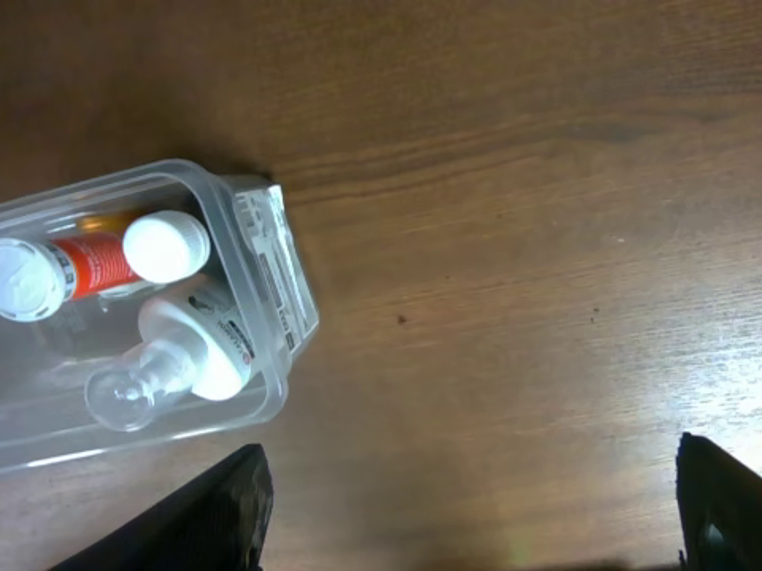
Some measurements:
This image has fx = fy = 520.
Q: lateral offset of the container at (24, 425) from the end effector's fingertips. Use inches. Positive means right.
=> -12.9
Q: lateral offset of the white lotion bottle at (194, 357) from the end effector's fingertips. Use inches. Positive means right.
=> -4.8
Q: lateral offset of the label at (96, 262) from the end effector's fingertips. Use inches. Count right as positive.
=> -6.1
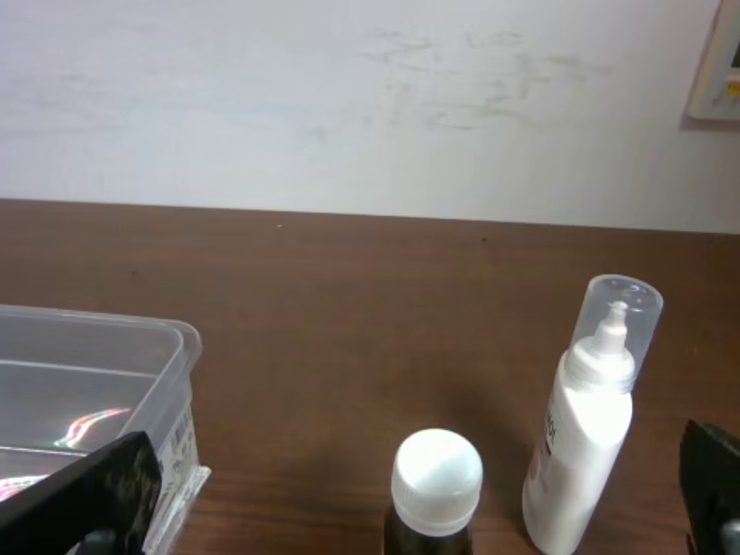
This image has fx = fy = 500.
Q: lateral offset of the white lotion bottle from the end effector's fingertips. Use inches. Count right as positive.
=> +3.2
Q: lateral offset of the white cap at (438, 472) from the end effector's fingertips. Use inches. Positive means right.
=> +0.5
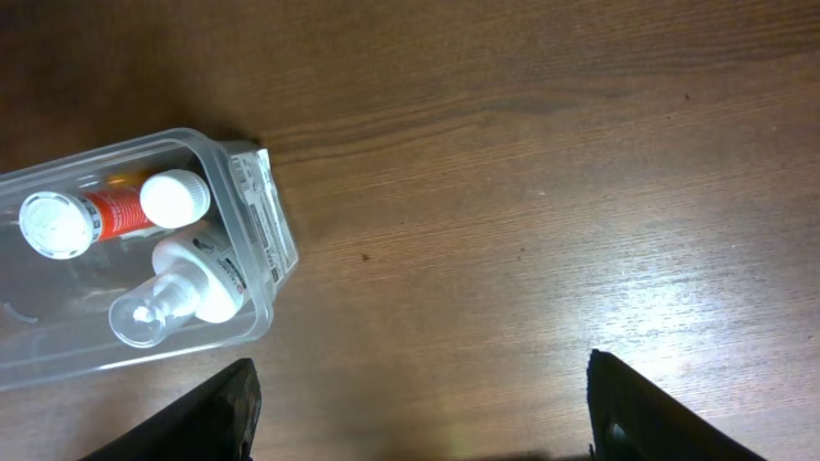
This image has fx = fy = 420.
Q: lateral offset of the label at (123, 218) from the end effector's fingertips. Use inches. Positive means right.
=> -6.1
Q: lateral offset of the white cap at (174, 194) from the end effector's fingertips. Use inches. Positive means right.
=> -4.9
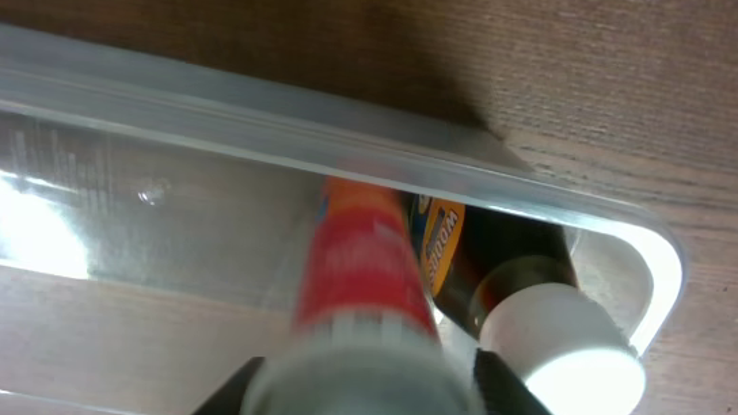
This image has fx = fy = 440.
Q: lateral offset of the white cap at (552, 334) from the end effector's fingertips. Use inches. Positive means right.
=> +1.5
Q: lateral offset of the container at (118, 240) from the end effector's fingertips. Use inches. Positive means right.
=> -4.5
